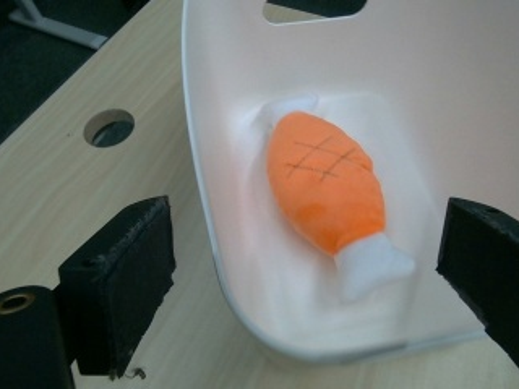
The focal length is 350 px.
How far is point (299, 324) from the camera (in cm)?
24.7
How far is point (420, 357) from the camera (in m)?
0.238
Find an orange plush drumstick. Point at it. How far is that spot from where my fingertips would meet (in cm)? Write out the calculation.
Where the fingertips would meet: at (307, 214), depth: about 11.2 cm
Orange plush drumstick: at (320, 166), depth: about 25.8 cm
Forward = object depth - fingertip depth = 25.8 - 11.2 = 14.6 cm
Right of the fingertips: about 2.3 cm
Down from the fingertips: about -2.7 cm
Distance = sqrt(forward^2 + right^2 + down^2) = sqrt(14.6^2 + 2.3^2 + (-2.7)^2) = 15.0 cm
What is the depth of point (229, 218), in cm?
25.5
